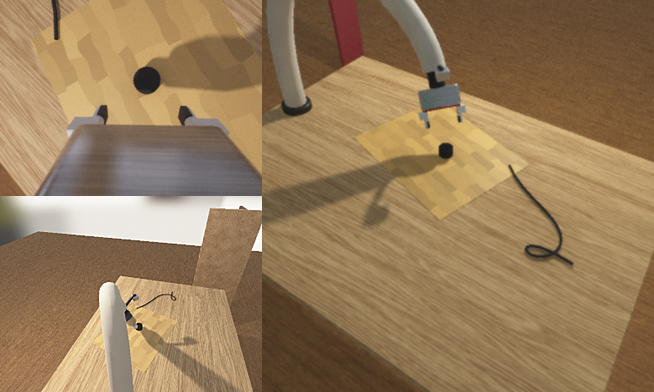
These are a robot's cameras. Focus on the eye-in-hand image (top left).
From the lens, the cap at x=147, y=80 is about 7.5 inches away.
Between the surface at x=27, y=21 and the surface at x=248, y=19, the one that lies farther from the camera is the surface at x=27, y=21.
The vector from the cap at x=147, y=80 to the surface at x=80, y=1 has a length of 7.7 inches.
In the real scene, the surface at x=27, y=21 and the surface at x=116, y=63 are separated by 7.7 inches, point to point.
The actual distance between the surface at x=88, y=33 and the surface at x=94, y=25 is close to 0.7 inches.
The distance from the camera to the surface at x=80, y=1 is 9.3 inches.
